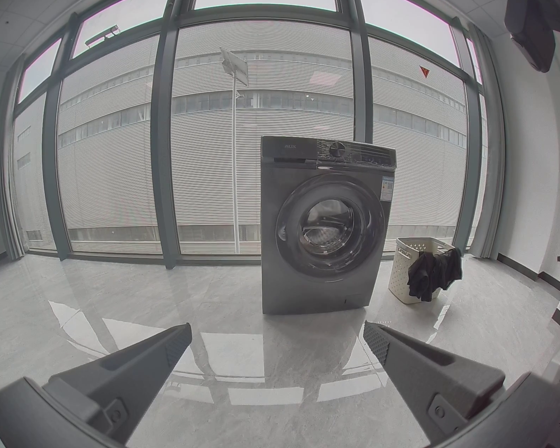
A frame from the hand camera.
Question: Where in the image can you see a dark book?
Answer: There isn't a dark book in this view.

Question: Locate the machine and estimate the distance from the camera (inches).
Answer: (326, 225), 33.0 inches

